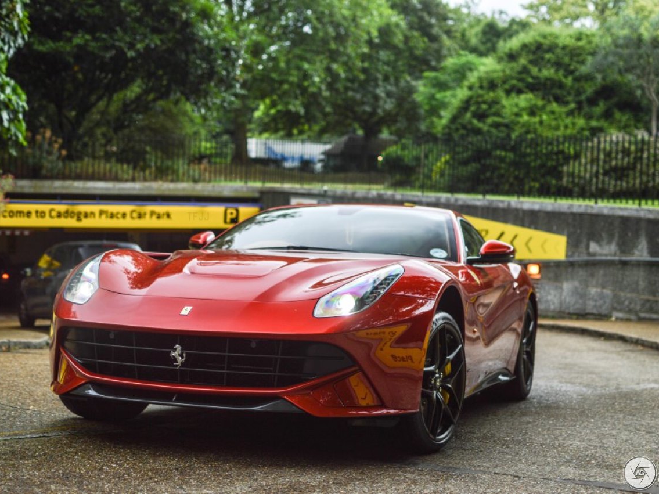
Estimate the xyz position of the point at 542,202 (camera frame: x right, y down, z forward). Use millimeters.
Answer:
(4055, -851, 18781)

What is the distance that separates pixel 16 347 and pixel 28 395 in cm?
444

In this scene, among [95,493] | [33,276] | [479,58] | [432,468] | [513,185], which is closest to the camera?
[95,493]

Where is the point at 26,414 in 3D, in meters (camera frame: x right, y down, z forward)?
(-1.76, 0.97, 5.76)

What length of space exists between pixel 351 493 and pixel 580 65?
1047 inches

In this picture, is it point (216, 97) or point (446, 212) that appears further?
point (216, 97)

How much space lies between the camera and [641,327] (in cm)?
1534

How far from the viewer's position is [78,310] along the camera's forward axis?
5.06 m

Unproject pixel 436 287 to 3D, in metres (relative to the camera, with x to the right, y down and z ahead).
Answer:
(0.57, 0.21, 5.24)

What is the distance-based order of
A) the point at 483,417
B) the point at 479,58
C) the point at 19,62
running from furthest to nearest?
the point at 479,58 → the point at 19,62 → the point at 483,417

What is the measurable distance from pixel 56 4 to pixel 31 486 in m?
22.8

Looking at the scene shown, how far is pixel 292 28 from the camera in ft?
129

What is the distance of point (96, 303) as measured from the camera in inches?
199

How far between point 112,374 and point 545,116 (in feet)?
78.1

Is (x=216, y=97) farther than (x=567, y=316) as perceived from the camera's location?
Yes

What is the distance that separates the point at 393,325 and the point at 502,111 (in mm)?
23955

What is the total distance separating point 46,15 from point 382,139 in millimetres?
9634

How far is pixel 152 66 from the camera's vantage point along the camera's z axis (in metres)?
27.6

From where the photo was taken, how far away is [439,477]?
4.59 metres

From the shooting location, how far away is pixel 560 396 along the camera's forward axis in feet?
25.8

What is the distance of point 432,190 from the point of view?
22.3m

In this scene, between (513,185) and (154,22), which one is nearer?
(513,185)

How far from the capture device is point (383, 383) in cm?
476
